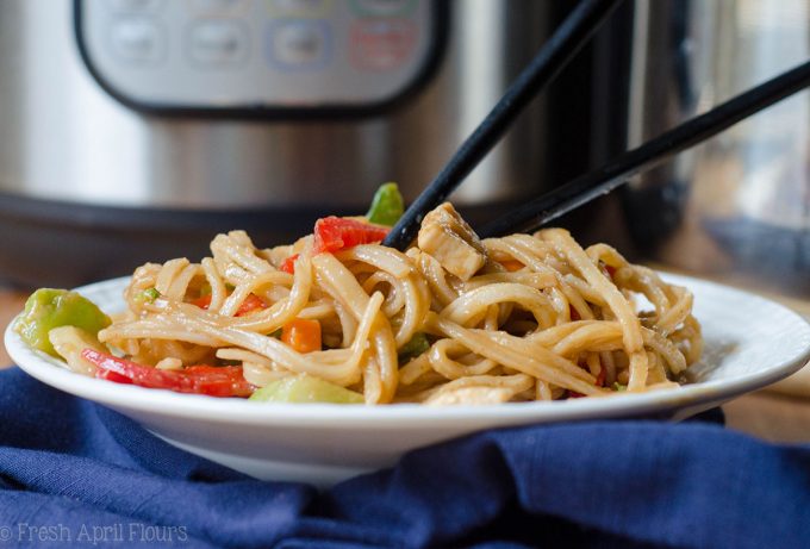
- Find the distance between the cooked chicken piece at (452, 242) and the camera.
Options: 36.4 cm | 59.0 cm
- 36.4 cm
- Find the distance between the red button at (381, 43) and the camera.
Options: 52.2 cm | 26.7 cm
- 52.2 cm
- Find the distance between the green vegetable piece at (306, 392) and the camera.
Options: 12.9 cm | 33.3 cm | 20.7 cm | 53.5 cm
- 33.3 cm
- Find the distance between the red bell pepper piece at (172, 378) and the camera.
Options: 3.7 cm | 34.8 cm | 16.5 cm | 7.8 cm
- 34.8 cm
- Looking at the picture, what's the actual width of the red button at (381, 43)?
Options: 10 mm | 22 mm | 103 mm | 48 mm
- 22 mm
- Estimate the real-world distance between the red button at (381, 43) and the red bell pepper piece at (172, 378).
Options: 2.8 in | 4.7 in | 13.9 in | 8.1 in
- 8.1 in
